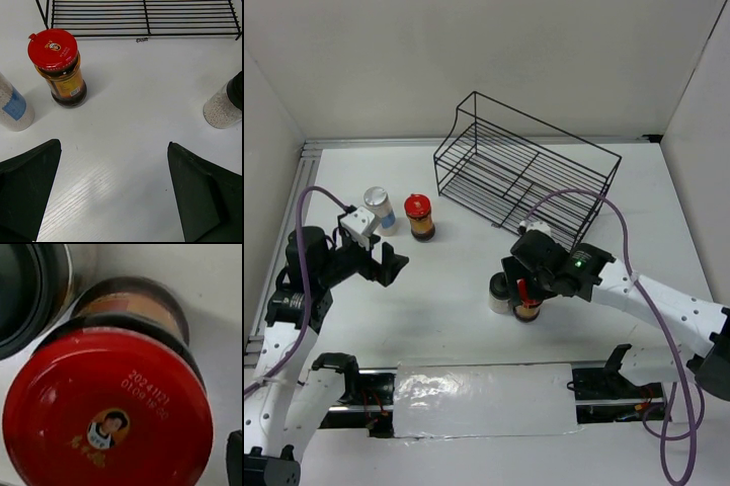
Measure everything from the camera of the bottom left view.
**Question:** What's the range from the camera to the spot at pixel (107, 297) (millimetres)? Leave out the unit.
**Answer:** 201

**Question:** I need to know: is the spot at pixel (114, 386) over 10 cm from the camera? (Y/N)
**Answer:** Y

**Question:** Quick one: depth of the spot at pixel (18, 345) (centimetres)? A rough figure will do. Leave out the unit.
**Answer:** 16

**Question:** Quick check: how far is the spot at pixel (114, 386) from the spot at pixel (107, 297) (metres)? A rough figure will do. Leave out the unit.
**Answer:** 0.08

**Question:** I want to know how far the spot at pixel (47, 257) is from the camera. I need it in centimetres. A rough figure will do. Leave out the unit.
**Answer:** 15

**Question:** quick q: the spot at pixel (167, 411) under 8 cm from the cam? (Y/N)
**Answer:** N

